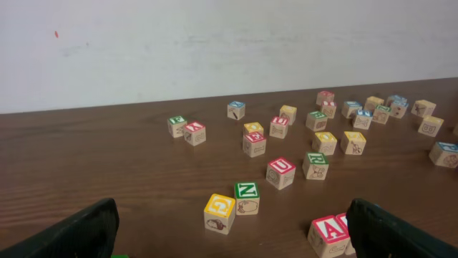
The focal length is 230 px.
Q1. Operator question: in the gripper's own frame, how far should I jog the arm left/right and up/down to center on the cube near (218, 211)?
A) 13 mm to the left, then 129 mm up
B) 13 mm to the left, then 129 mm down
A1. B) 13 mm to the left, then 129 mm down

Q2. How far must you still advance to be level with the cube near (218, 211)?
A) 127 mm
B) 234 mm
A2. A) 127 mm

